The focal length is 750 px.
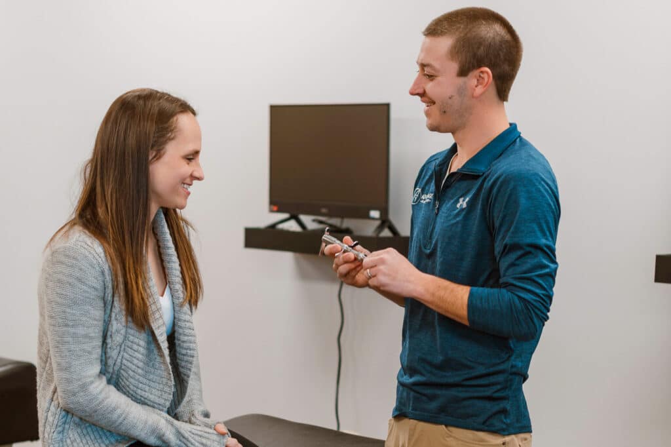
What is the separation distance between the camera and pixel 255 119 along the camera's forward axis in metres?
3.79

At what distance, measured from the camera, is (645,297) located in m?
2.77

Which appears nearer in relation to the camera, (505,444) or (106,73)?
(505,444)

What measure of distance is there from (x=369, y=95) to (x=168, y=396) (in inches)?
77.0

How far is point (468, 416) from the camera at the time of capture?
1.65 meters

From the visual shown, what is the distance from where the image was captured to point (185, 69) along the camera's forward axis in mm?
3971

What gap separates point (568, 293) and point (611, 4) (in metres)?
1.11

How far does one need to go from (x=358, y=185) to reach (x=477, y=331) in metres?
1.61

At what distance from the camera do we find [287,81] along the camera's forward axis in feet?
12.0

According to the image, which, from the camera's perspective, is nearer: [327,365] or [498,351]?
[498,351]

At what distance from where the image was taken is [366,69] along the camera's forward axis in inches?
135

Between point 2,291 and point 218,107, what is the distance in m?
1.88

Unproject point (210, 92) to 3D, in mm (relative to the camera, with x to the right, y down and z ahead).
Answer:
(-650, -680, 3906)

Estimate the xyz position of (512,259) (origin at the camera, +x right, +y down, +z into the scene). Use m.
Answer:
(0.36, 0.07, 1.54)

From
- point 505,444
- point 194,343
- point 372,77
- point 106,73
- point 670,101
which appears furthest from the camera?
point 106,73

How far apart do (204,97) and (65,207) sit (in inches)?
47.1

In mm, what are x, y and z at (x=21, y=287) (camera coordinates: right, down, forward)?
(-1893, 386, 4531)

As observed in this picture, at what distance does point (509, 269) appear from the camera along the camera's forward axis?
155 cm

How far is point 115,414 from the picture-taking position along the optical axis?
1718 mm

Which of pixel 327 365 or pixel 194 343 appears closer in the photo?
pixel 194 343

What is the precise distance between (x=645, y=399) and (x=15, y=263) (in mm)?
3580

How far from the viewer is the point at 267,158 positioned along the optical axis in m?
3.78

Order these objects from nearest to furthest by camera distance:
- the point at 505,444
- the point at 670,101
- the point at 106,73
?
the point at 505,444, the point at 670,101, the point at 106,73
